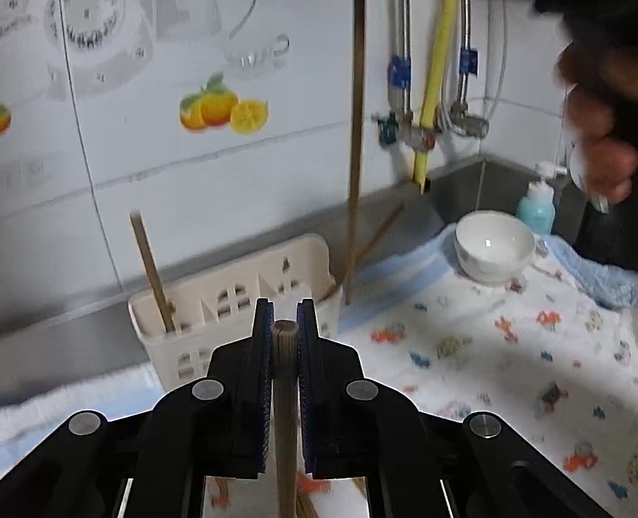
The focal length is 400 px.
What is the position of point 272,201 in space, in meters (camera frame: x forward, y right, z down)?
(0.470, -0.055, -0.068)

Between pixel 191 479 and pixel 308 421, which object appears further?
pixel 308 421

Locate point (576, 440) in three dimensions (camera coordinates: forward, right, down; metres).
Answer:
(0.331, 0.277, 0.202)

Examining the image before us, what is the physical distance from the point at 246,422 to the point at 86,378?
0.397 m

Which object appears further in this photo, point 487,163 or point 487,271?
point 487,163

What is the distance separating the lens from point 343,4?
1.308ft

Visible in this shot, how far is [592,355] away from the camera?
1.392 ft

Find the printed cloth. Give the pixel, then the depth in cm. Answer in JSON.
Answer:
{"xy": [509, 375], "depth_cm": 41.9}

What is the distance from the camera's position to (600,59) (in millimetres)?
110

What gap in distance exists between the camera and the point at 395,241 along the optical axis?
61.8 centimetres

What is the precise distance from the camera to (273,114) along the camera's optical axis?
415 mm

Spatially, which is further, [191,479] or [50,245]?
[50,245]

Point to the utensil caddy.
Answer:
(231, 310)

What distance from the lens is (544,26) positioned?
49.3 centimetres

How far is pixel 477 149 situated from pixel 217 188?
518 millimetres

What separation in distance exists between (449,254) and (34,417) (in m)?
0.622

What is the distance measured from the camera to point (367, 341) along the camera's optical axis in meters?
0.480

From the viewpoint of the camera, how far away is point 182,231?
41.2 centimetres

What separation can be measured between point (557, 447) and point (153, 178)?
50.0 cm
